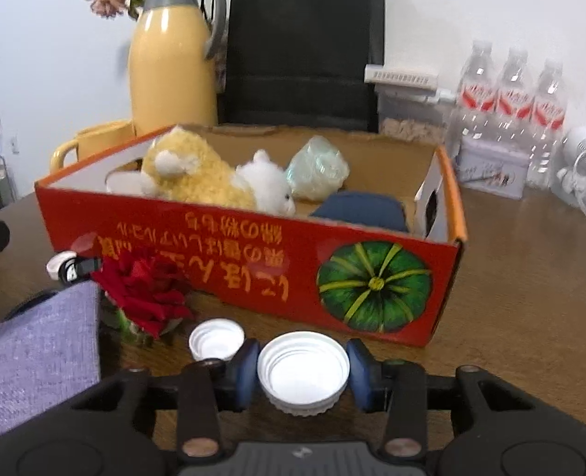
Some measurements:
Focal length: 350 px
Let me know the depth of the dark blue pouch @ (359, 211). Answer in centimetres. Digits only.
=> 22.6
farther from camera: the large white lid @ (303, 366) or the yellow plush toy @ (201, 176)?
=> yellow plush toy
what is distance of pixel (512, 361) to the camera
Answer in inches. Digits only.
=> 6.6
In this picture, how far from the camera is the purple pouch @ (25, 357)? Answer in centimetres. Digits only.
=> 13.2
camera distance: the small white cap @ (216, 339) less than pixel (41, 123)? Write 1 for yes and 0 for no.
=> 1
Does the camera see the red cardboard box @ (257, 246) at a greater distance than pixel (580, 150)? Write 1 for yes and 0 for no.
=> 0
